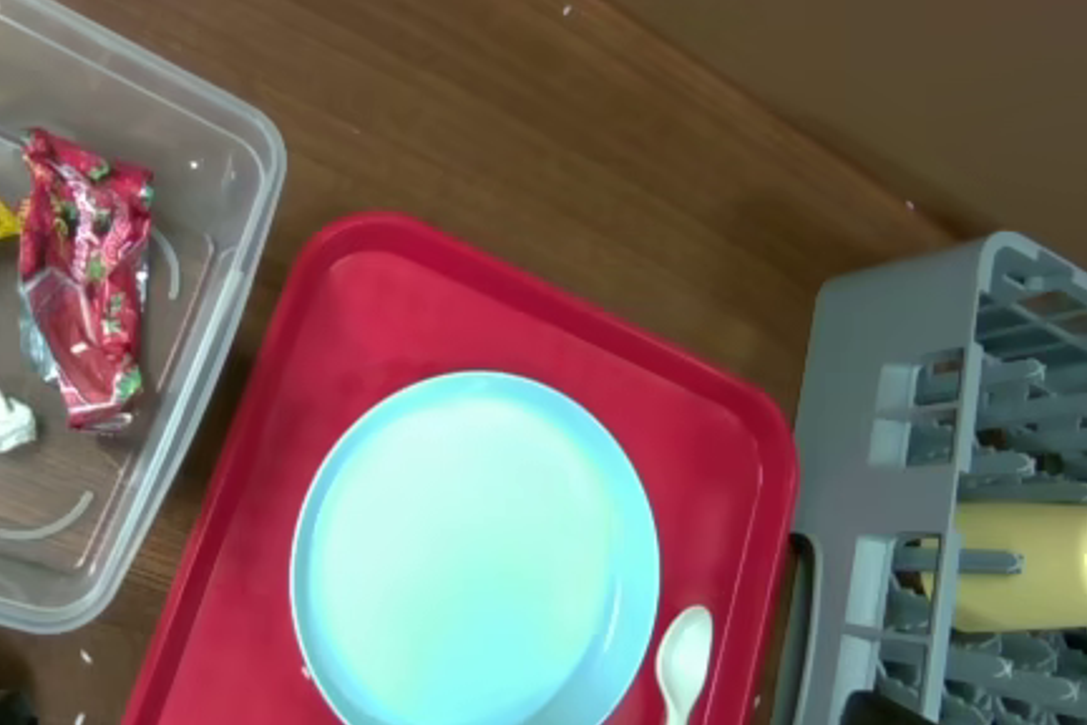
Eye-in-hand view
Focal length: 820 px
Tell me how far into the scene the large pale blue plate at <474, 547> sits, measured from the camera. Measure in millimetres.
The large pale blue plate at <474, 547> sits about 394 millimetres away.
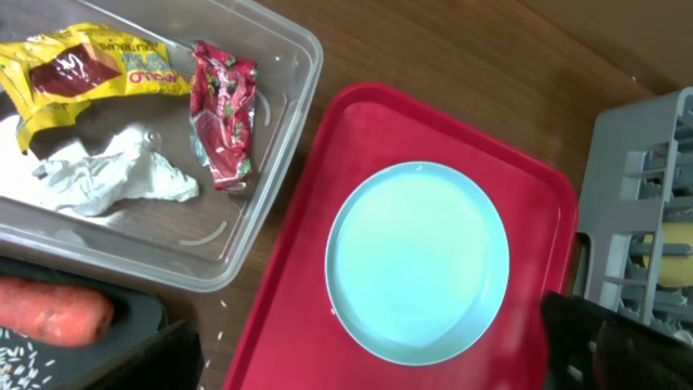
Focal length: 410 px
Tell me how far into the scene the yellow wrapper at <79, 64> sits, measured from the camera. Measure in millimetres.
The yellow wrapper at <79, 64> sits about 267 millimetres away.
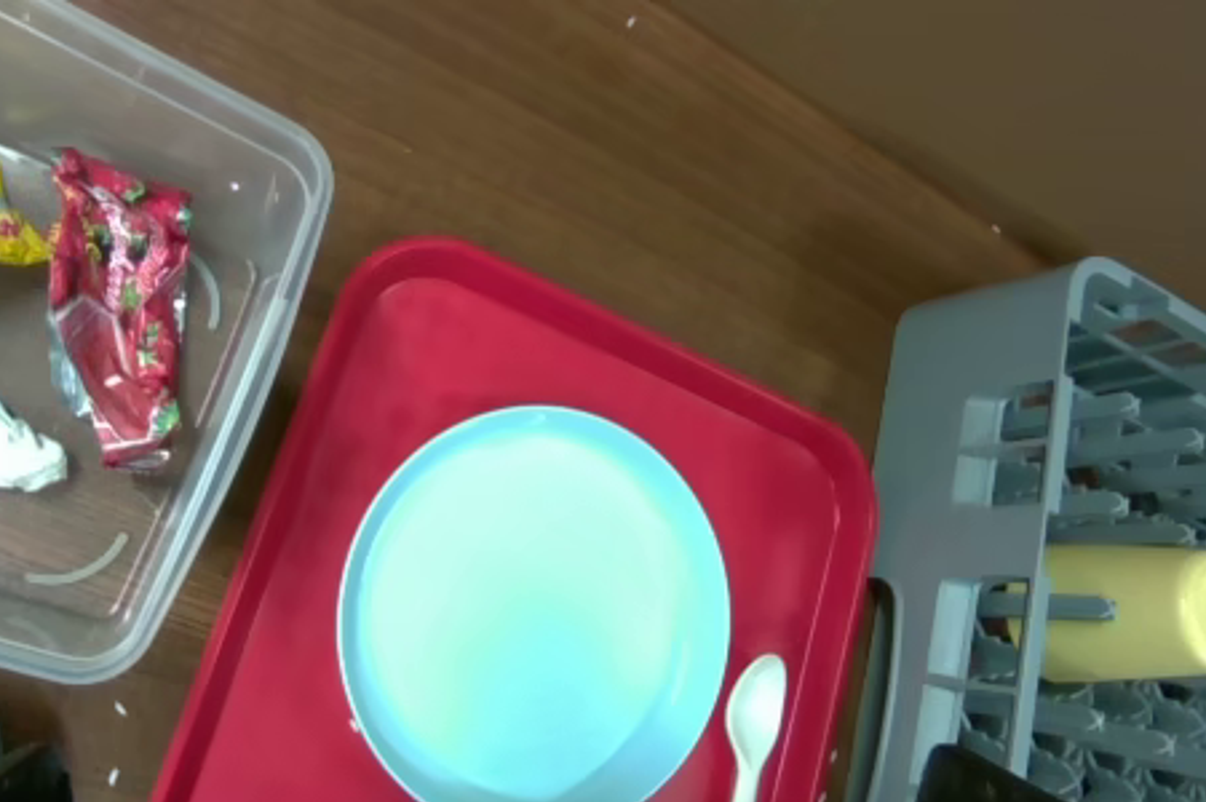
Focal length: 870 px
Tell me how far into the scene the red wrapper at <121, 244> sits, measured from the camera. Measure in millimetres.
The red wrapper at <121, 244> sits about 327 millimetres away.
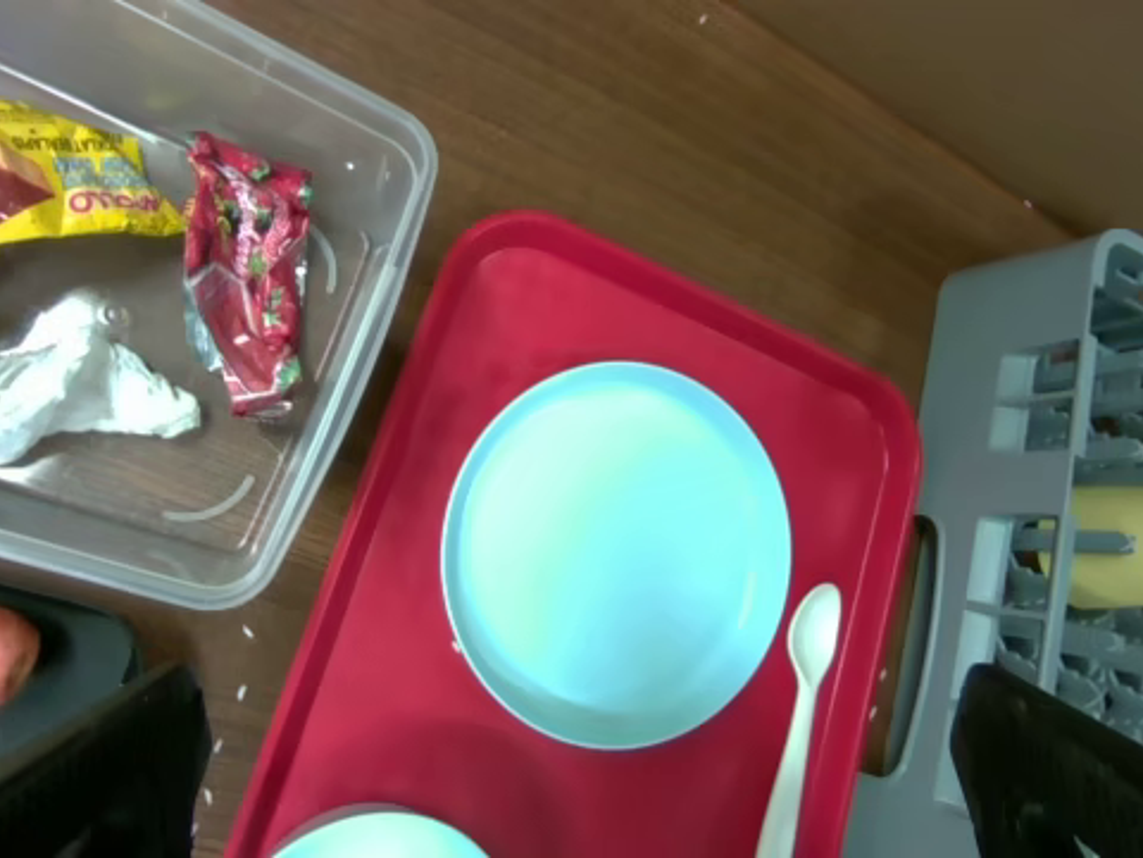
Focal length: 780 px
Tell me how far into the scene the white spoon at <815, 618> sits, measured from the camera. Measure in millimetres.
The white spoon at <815, 618> sits about 424 millimetres away.
